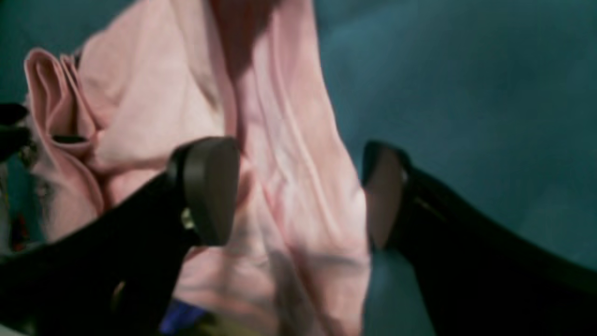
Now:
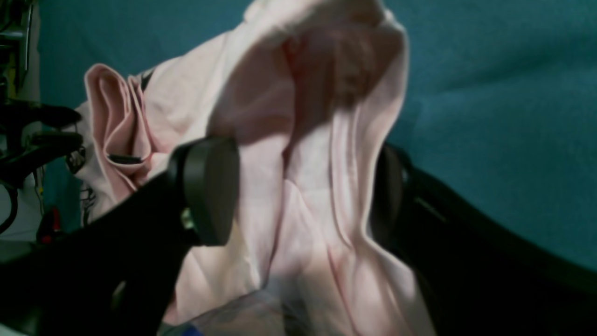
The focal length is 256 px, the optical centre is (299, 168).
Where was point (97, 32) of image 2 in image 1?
[25, 13]
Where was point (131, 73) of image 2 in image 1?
[63, 53]
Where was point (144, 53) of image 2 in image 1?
[77, 31]
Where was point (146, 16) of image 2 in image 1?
out of view
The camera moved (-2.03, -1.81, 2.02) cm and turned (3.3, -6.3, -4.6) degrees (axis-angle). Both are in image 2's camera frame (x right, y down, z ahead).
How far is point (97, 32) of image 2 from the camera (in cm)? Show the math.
Same point in image 1: (25, 13)
Lens distortion: too large to triangulate
Depth ≈ 29.0 cm
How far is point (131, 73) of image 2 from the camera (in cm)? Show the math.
Same point in image 1: (63, 53)
Lens distortion: small
Corrected for the turn = (63, 53) rotated by (-3.3, 6.3, 4.6) degrees = (123, 64)
Shift in y = 64 - 73 = -9 px, too small to triangulate
Depth ≈ 24.7 cm
